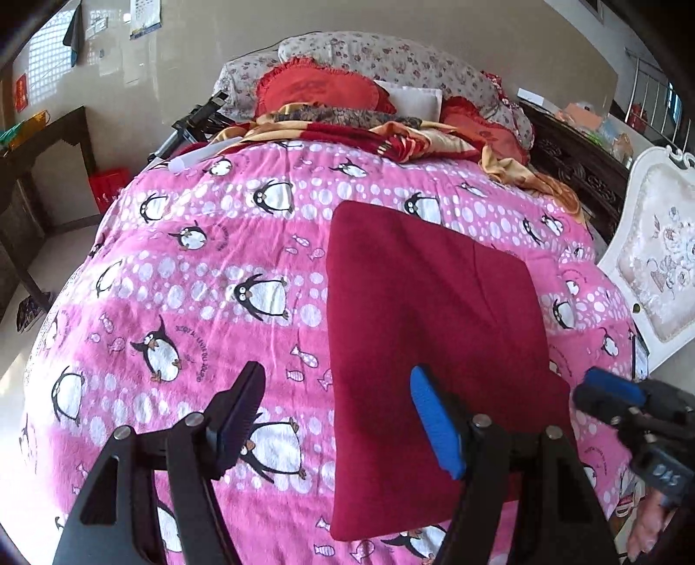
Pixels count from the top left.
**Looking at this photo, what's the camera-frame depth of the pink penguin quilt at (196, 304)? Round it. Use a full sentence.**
The camera is separated from the pink penguin quilt at (196, 304) by 9 inches.

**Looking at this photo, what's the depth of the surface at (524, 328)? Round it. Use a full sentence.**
The camera is separated from the surface at (524, 328) by 7 inches.

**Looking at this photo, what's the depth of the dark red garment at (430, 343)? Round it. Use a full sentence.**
The camera is separated from the dark red garment at (430, 343) by 7 inches.

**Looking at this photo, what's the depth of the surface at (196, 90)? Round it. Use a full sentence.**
The camera is separated from the surface at (196, 90) by 33 inches.

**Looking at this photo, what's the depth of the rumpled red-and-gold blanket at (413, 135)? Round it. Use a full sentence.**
The camera is separated from the rumpled red-and-gold blanket at (413, 135) by 14 inches.

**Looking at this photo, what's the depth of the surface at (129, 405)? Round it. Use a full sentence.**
The camera is separated from the surface at (129, 405) by 6 inches.

